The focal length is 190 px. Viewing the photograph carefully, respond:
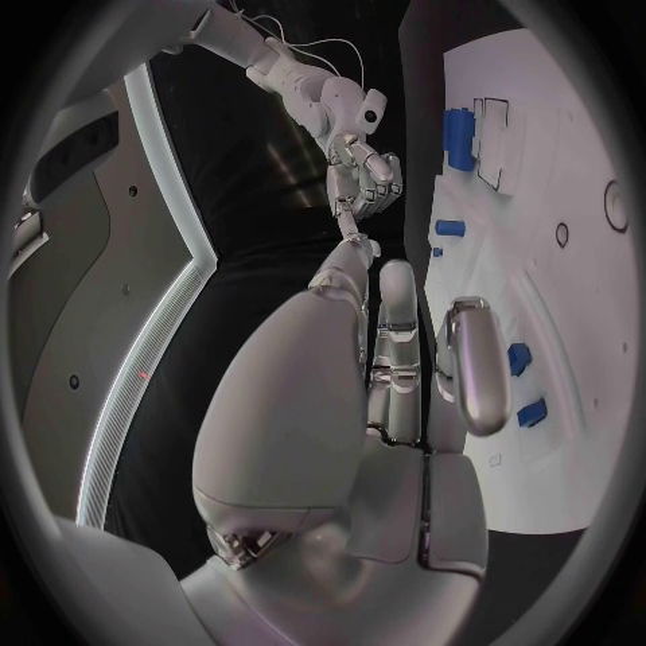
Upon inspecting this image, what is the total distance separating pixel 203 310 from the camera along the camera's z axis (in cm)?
128.3

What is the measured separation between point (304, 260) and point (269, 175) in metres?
0.55

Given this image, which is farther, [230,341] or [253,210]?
[253,210]

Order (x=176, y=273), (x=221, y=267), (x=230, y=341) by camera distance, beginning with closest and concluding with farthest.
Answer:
(x=230, y=341), (x=176, y=273), (x=221, y=267)

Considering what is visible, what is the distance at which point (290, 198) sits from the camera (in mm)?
1161

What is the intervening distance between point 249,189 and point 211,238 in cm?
64.7

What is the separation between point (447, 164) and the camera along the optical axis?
0.697 feet

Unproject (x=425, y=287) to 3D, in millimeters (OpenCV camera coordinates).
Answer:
(248, -74, 403)

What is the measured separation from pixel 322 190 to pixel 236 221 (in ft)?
2.55

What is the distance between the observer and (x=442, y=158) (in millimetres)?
239

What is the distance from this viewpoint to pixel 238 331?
1063 mm

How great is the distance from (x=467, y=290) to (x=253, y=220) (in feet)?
4.90

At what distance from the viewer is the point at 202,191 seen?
1.16 m

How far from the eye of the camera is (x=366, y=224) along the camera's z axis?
1211 mm

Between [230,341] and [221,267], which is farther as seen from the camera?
[221,267]

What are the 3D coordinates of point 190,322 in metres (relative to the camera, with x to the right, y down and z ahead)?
(-1.105, -0.017, 1.259)

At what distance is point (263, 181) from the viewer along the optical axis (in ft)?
3.58

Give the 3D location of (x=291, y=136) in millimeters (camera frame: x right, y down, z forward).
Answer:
(-205, -920, 875)

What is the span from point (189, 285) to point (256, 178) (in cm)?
95.5

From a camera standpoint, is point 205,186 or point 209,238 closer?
point 205,186

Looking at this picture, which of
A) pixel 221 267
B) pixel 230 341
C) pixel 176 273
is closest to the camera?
pixel 230 341

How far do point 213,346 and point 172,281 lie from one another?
2.371 ft

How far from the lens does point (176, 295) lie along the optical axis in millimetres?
1260
